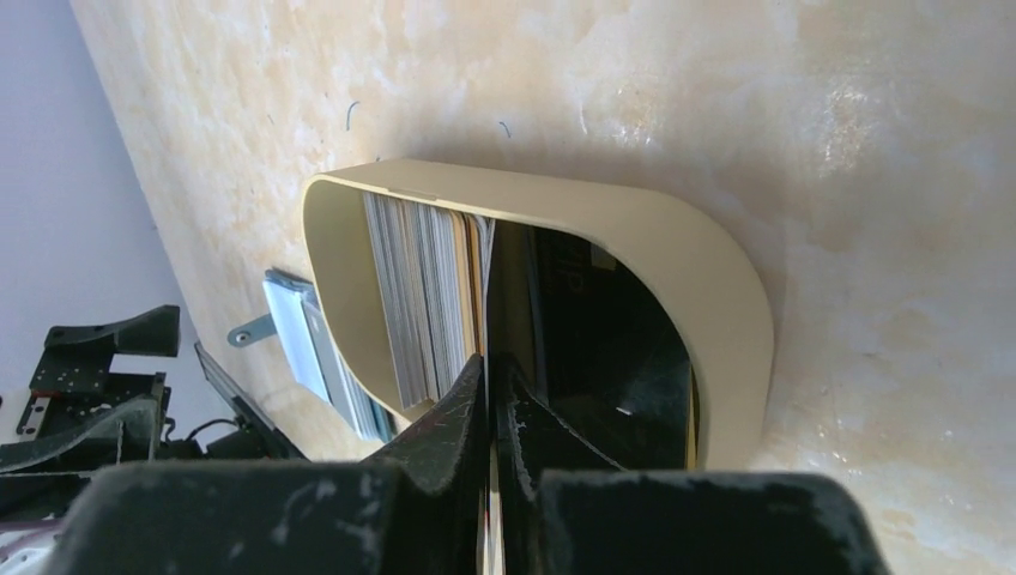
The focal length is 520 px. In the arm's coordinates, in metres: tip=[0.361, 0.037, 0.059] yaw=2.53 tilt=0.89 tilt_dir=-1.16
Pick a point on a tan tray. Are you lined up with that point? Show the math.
Tan tray: pixel (685, 258)
Spot straight below the gripper: (559, 328)
Error right in the image ≈ 0.045 m
Error up in the image ≈ 0.041 m
Image right, in the arm's axes = (cos(yaw), sin(yaw)) = (cos(2.53), sin(2.53)) = (-0.819, 0.574)
Image up, in the arm's axes = (-sin(yaw), cos(yaw)) = (-0.574, -0.819)
Move = error right * image right + error up * image up = 0.045 * (-0.819, 0.574) + 0.041 * (-0.574, -0.819) = (-0.060, -0.008) m
Goal = tip + move = (0.361, 0.037) + (-0.060, -0.008) = (0.301, 0.029) m
Length of the move = sqrt((-0.060)^2 + (-0.008)^2) = 0.061 m
Lined up (within 0.02 m)? 0.061 >= 0.02, so no
